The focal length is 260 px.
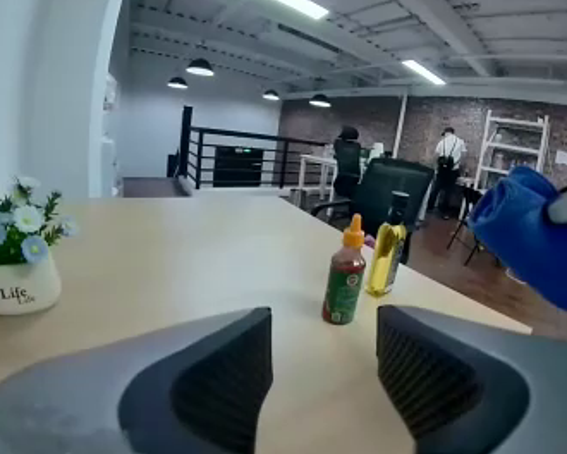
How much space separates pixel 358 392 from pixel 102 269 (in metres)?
0.474

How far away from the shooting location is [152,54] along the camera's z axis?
469.6 centimetres

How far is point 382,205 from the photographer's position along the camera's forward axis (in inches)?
60.40

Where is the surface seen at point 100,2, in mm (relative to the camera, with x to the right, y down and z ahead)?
(-785, -849, 700)

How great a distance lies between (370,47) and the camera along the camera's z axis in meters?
3.592

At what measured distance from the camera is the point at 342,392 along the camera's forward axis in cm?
30.5

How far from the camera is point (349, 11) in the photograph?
2747 millimetres

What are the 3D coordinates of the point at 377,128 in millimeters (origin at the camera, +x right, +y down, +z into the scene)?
(1917, -1995, 4804)

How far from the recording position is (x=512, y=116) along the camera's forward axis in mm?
3075

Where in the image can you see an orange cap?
(354,236)

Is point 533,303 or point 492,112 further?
point 492,112

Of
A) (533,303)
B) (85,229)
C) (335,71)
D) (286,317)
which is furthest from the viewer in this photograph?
(335,71)

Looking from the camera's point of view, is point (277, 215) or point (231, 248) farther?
point (277, 215)

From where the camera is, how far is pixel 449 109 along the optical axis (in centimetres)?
388.9

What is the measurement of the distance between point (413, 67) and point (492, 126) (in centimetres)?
179.0

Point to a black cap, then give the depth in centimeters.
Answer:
[399,203], 43.2 centimeters

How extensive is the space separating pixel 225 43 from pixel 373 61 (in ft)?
9.303

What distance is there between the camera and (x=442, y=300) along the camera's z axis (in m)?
0.499

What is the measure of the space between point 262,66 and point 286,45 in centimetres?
125.5

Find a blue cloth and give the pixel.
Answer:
[540,234]
